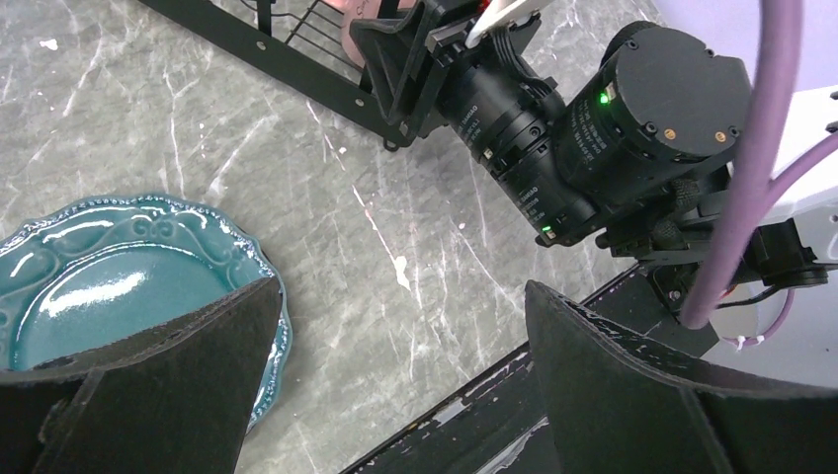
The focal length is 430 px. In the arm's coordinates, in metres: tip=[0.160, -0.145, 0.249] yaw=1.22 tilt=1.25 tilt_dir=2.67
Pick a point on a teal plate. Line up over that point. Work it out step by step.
Teal plate: at (118, 264)
Where the gripper would land: (314, 349)
Offset right in the image ≈ -0.149 m
Offset up in the image ≈ 0.050 m
Image right, in the arm's axes = (cos(yaw), sin(yaw)) = (cos(1.22), sin(1.22)) = (0.344, 0.939)
Image up, in the arm's axes = (-sin(yaw), cos(yaw)) = (-0.939, 0.344)
Move = offset right × image right + offset up × image up = -0.149 × (0.344, 0.939) + 0.050 × (-0.939, 0.344) = (-0.098, -0.123) m
Target = tip + move = (0.160, -0.145) + (-0.098, -0.123) = (0.062, -0.268) m
Distance to move = √((-0.098)² + (-0.123)²) = 0.157 m
Already lined up (within 0.02 m)? 0.157 ≥ 0.02, so no
